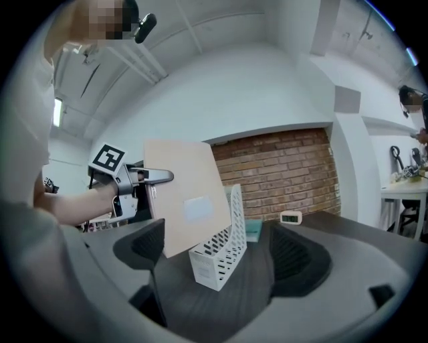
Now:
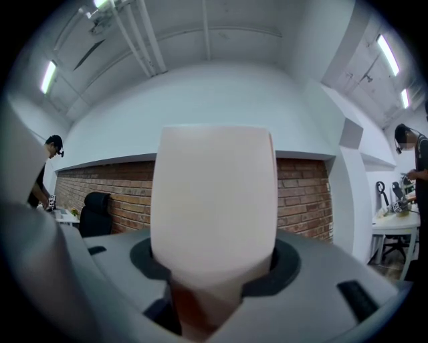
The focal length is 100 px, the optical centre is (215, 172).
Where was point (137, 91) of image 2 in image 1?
[148, 100]
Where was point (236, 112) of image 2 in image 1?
[236, 102]
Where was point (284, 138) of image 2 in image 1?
[278, 115]
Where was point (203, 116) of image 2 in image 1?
[212, 111]
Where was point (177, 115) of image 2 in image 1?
[192, 115]
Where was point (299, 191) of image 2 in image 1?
[300, 157]
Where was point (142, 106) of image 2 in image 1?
[160, 113]
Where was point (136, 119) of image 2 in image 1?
[158, 124]
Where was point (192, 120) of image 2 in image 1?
[204, 117]
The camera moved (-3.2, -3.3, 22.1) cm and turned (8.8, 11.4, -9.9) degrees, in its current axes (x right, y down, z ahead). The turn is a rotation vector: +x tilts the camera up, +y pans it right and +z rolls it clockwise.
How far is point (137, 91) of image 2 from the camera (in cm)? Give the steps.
Match in image 1: (148, 100)
Lens distortion: too large to triangulate
Depth ~ 85.7 cm
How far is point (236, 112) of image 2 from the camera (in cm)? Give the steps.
Match in image 1: (236, 102)
Lens distortion: too large to triangulate
Depth ~ 60.0 cm
